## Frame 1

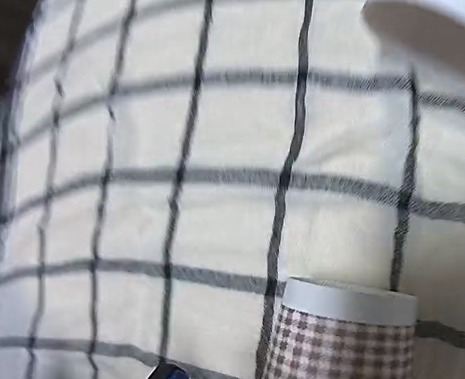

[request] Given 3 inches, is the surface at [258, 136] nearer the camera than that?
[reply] no
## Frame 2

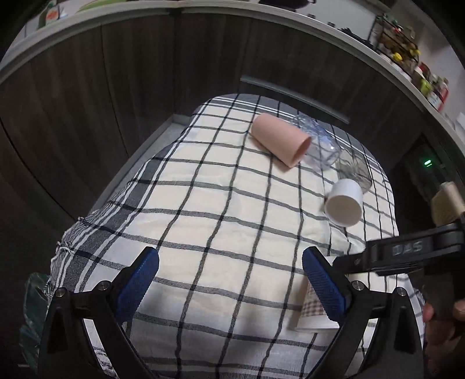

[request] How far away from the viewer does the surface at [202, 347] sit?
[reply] 5.9 inches
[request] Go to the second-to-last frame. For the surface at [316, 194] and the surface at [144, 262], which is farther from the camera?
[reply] the surface at [144, 262]
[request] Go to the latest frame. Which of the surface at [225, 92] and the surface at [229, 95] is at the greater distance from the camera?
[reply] the surface at [225, 92]
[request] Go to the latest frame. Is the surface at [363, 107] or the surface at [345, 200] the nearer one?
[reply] the surface at [345, 200]
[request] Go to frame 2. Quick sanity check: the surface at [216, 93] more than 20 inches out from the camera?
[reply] yes
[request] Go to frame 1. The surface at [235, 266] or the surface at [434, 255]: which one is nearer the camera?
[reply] the surface at [434, 255]
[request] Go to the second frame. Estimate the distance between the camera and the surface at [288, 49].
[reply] 21.1 inches
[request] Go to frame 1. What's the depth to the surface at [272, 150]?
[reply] 8.0 inches
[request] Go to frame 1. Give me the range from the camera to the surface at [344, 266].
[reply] 7.1 inches
